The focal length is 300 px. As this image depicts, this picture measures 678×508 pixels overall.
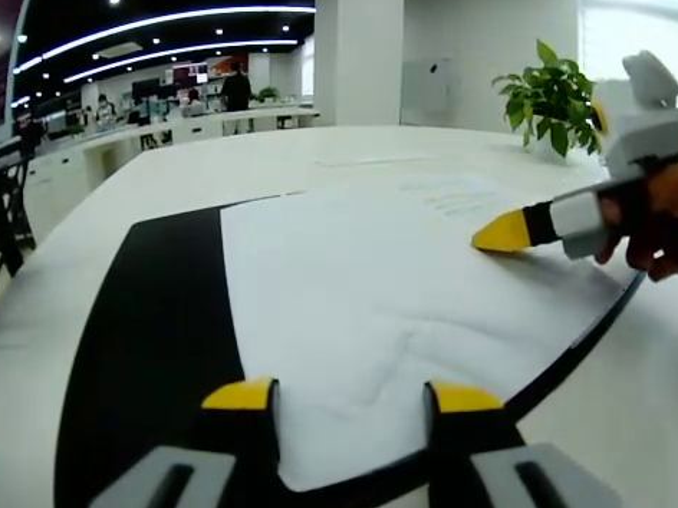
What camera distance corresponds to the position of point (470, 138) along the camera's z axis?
94.0cm

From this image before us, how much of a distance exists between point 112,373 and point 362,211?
0.801 feet

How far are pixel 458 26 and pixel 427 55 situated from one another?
0.638m

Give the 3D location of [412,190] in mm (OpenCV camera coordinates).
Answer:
(85, -73, 334)

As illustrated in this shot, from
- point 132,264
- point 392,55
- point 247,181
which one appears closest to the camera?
point 132,264

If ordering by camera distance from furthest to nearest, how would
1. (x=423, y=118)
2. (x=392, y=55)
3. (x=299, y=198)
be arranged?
(x=423, y=118)
(x=392, y=55)
(x=299, y=198)

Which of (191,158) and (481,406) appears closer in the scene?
(481,406)

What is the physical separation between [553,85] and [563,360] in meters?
0.900

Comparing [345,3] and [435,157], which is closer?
[435,157]

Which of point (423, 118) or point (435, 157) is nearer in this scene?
point (435, 157)

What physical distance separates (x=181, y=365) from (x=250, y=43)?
288.13 inches

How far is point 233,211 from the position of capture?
0.305 metres

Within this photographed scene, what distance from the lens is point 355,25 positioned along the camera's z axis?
223.0 centimetres

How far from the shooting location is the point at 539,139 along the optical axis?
688 mm

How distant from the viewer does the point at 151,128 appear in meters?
2.067

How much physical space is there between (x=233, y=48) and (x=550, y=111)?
701.9 centimetres

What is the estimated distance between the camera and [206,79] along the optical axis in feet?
13.226

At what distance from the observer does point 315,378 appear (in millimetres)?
127

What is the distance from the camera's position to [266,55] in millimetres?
5704

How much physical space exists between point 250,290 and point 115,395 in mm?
108

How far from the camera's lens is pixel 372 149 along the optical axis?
0.620 metres

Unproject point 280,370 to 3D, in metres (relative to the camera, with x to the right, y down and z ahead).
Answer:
(-0.027, 0.054, 0.131)

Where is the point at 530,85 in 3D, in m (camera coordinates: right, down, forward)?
(0.587, -0.518, 0.684)
